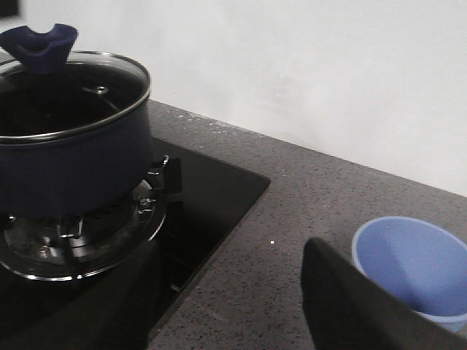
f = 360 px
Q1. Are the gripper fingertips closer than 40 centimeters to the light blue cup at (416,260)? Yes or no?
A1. Yes

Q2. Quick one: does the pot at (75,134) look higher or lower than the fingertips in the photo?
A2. Higher

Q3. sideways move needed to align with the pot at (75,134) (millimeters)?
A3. Left: 115 millimeters

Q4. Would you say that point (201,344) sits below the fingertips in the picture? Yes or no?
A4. Yes

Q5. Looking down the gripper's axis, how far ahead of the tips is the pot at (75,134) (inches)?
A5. 6.1 inches

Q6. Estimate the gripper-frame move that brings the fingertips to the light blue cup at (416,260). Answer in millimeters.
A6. Right: 136 millimeters, down: 89 millimeters, forward: 127 millimeters

